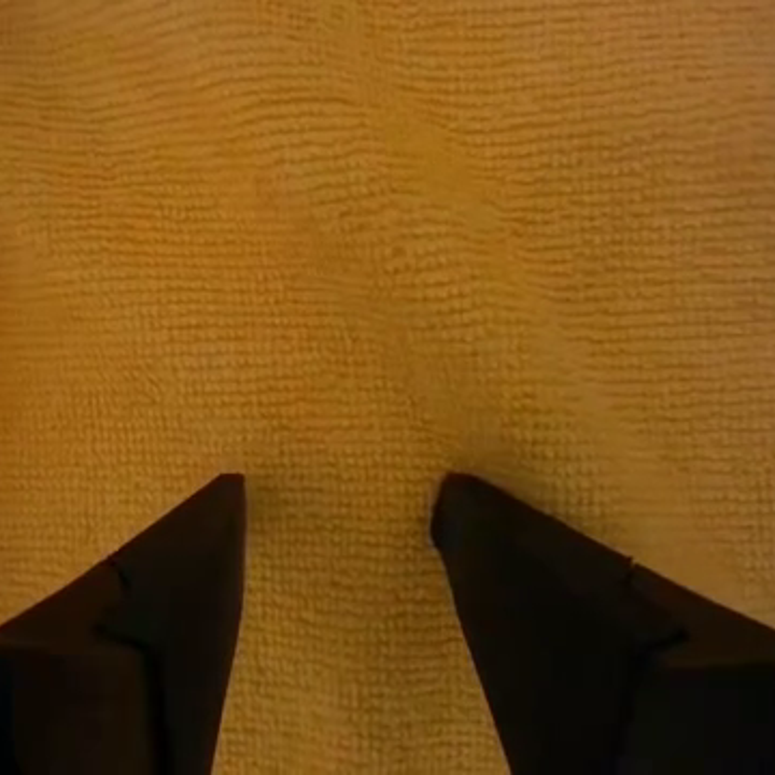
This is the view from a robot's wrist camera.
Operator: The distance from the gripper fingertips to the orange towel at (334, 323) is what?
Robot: Approximately 3.0 centimetres.
